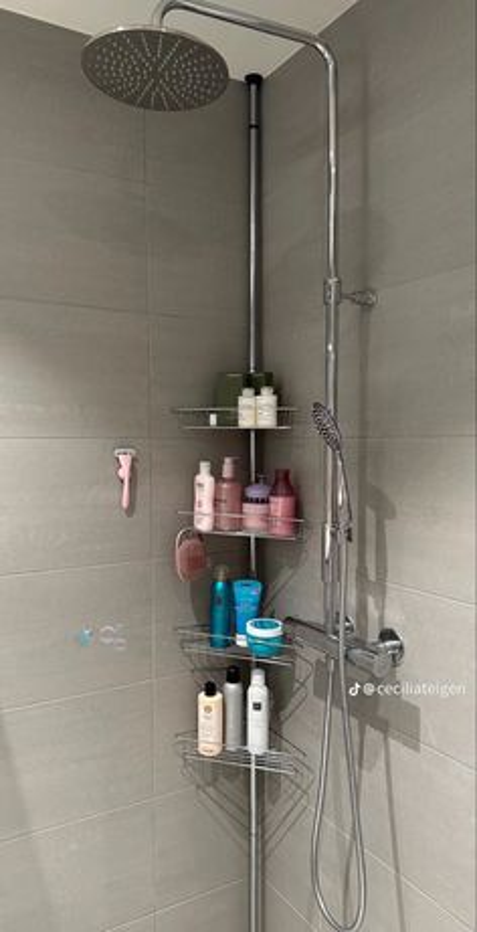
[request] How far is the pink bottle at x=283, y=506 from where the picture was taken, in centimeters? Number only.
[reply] 188.8
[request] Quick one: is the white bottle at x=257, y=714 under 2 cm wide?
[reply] No
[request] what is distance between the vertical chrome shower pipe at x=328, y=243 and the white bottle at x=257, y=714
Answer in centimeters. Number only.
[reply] 101.0
